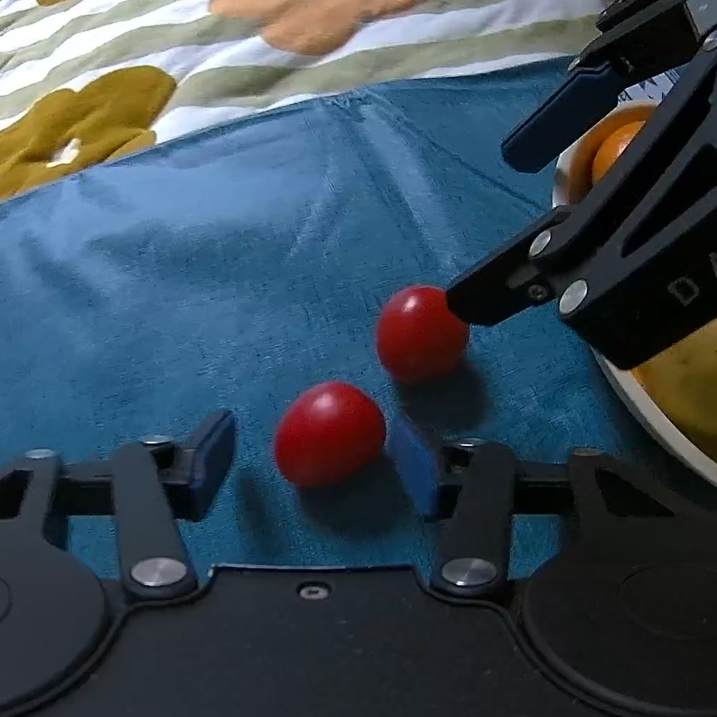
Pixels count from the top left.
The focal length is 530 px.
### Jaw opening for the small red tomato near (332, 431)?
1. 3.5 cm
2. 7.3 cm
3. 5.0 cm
1. 3.5 cm

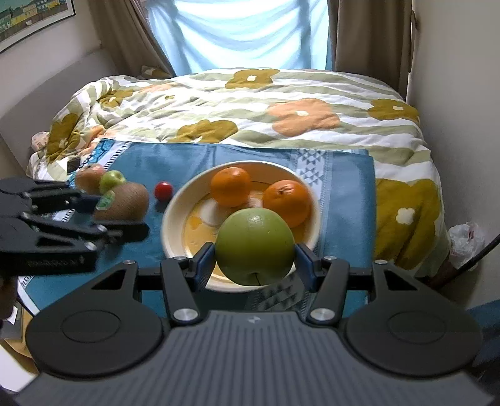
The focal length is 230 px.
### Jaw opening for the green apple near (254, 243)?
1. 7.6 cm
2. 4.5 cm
2. 4.5 cm

